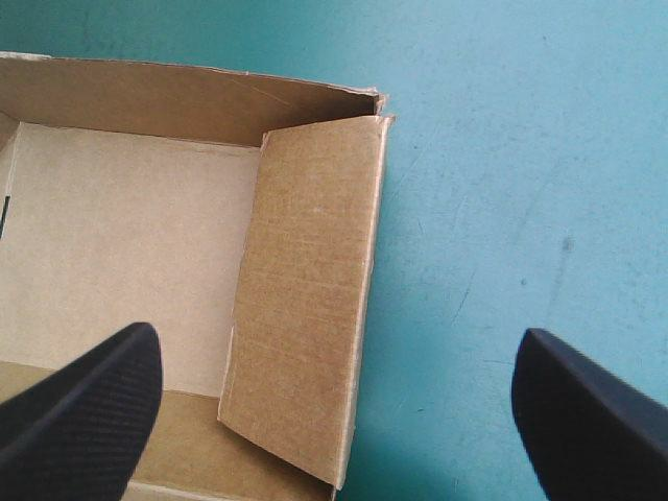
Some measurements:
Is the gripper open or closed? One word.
Open
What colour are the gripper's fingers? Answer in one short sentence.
The gripper's fingers are black.
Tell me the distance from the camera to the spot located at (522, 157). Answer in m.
0.354 m
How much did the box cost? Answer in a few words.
Can't tell from the photo.
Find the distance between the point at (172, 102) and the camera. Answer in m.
0.316 m
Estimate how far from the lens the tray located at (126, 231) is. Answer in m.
0.372 m
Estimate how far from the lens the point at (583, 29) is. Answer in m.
0.361 m
